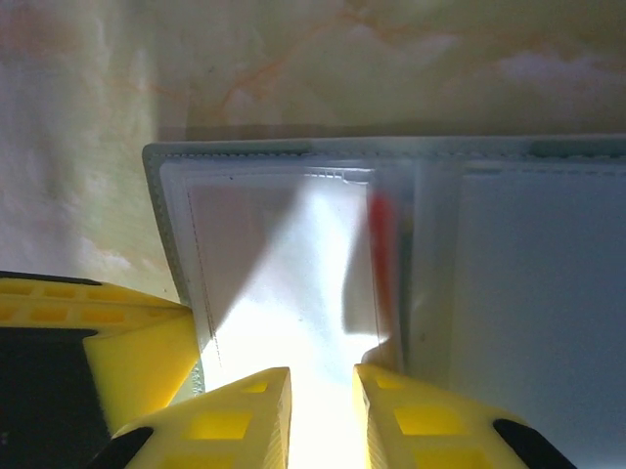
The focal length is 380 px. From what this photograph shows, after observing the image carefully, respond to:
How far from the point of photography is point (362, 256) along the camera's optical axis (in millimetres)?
87

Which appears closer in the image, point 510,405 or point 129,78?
point 510,405

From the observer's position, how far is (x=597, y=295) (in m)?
0.066

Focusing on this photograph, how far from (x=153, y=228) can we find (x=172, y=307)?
30 mm

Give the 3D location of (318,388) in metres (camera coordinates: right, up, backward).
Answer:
(0.001, -0.044, -0.108)

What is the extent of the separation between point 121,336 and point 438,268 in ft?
0.251

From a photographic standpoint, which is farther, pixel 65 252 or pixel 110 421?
pixel 65 252

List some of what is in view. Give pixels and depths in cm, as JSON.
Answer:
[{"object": "red card", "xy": [380, 254], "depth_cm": 8.5}, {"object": "card holder", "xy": [162, 195], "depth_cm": 12.2}]

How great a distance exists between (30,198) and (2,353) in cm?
12.9

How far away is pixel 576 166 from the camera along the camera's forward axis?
63 mm

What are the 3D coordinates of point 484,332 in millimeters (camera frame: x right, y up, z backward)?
(35, -20, -78)

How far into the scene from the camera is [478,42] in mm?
66

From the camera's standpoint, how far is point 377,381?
79 millimetres

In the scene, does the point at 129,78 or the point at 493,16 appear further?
the point at 129,78

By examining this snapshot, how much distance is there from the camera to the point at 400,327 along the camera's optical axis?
88mm

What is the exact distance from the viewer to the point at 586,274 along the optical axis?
0.066m

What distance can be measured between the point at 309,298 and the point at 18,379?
6.6 cm

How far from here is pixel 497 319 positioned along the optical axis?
0.250 feet
